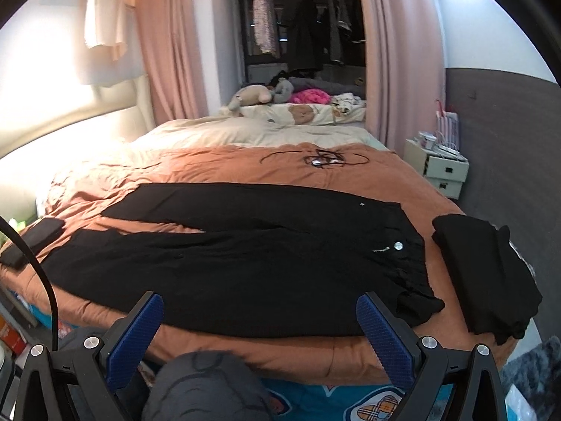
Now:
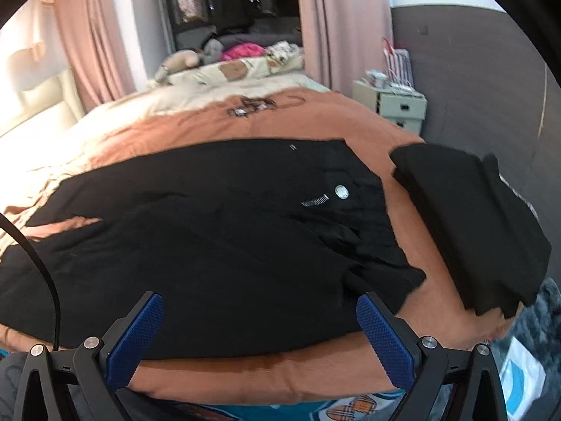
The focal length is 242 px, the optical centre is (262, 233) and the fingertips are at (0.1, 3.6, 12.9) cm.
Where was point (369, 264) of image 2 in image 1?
[412, 293]
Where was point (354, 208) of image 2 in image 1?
[405, 258]
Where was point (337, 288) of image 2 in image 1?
[395, 303]
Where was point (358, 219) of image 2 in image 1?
[406, 265]
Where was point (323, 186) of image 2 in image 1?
[382, 239]
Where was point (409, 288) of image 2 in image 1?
[432, 312]
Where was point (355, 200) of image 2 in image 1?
[406, 252]
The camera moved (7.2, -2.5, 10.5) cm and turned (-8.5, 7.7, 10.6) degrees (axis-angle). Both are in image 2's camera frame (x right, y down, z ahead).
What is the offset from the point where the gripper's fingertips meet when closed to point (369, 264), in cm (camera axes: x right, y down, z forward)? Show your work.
In image 1: (412, 293)
Lens distortion: too large to triangulate
Depth: about 20.8 cm
Right of the camera: about 9.9 cm
Down from the camera: about 2.9 cm
Offset = (right, down, depth) - fingertips = (9.9, 2.9, 20.8) - (0.1, 3.6, 12.9) = (9.8, -0.7, 7.9) cm
If I closed now, would that point be between the fingertips? no
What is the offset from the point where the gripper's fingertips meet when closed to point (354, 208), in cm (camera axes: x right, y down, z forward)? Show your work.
In image 1: (405, 258)
Lens distortion: too large to triangulate
Depth: about 26.4 cm
Right of the camera: about 10.6 cm
Down from the camera: about -2.8 cm
Offset = (right, down, depth) - fingertips = (10.6, -2.8, 26.4) - (0.1, 3.6, 12.9) = (10.5, -6.4, 13.5) cm
If I closed now, would that point be between the fingertips? no
